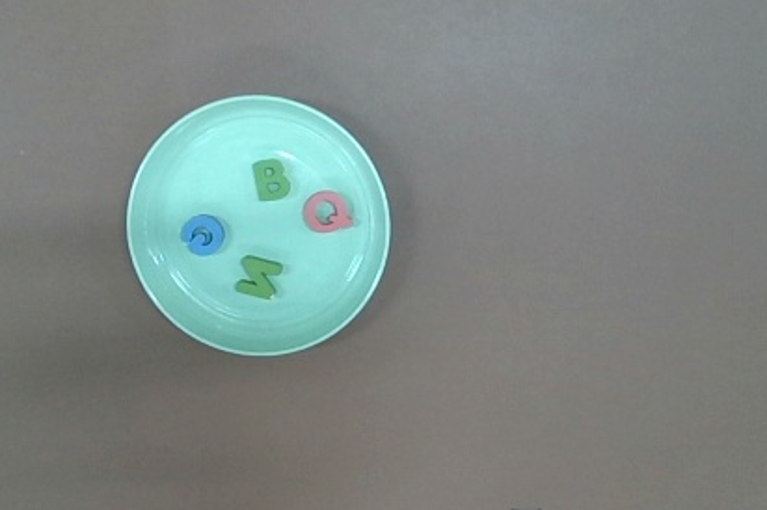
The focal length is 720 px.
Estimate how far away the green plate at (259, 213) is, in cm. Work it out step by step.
True size ≈ 19.7 cm
Opposite edges: (165, 132), (350, 318)
Apparent size = √((350 − 165)² + (318 − 132)²) = 262 px
Depth = focal length × true size / apparent size = 720 × 19.7 / 262 = 54.1 cm
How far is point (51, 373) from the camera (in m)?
0.594
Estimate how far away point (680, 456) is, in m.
0.599
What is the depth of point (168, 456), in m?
0.607
